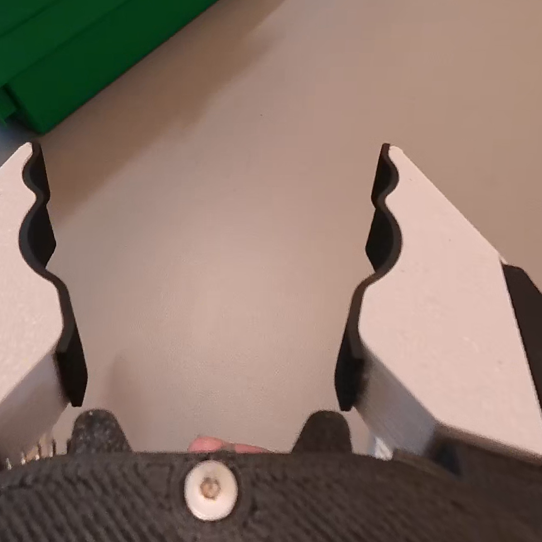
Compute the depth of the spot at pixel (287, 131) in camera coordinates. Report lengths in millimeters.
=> 266 millimeters.
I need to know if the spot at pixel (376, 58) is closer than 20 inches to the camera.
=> yes
